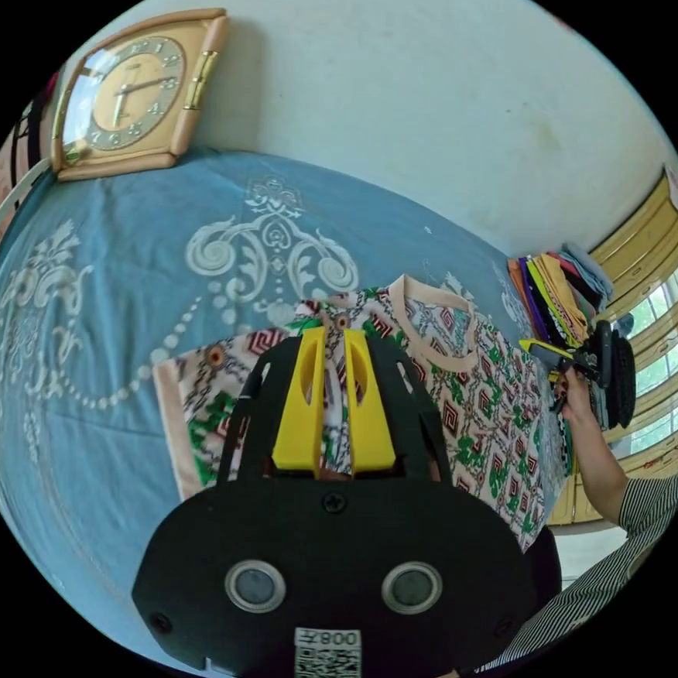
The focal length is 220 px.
point (485, 370) camera depth (cm) = 43
point (361, 186) camera depth (cm) = 53
point (289, 297) camera depth (cm) = 30
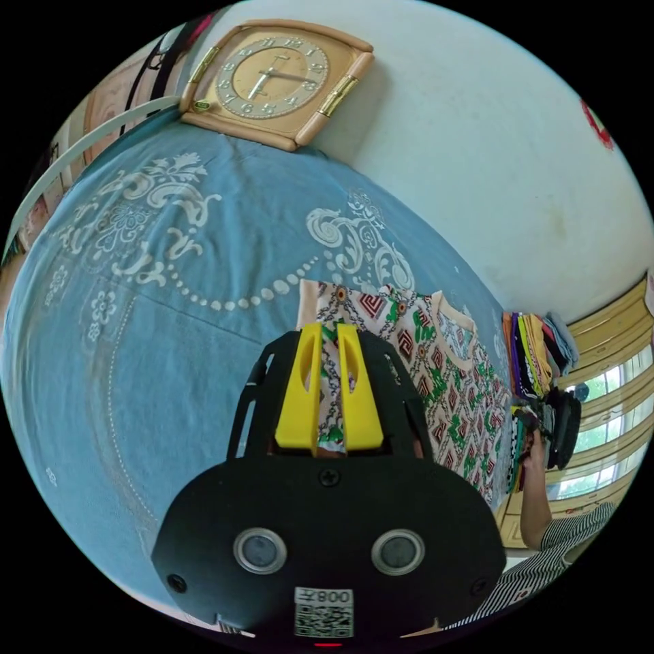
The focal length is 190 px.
point (454, 419) camera depth (cm) = 36
point (302, 443) camera depth (cm) = 6
point (353, 462) camera depth (cm) = 5
